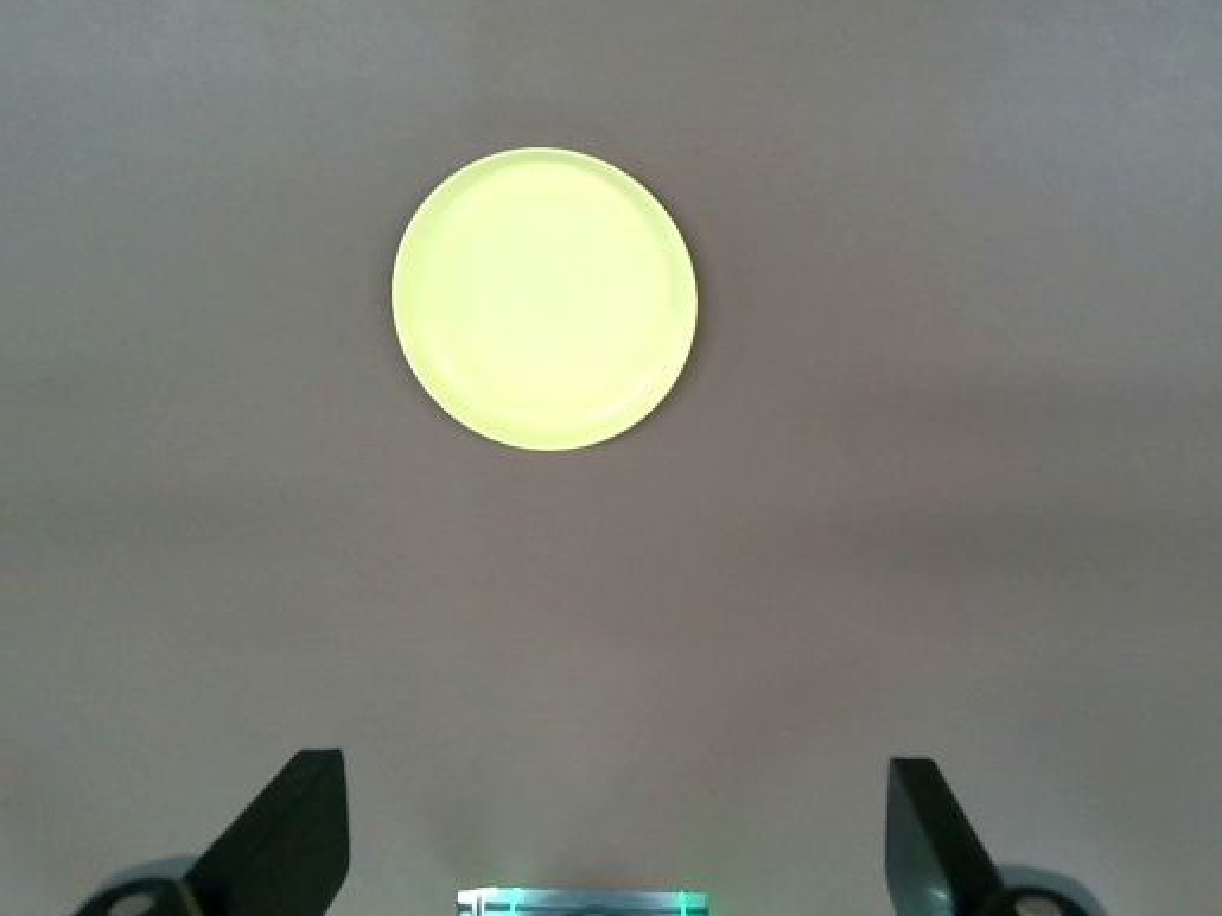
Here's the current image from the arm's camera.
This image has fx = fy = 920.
I need the width of the yellow plate. Round it. Tell me briefly.
The yellow plate: about 18 centimeters.
If I'm looking through this camera, how far away is the yellow plate? Round it. Tell me briefly.
57 centimeters, roughly.
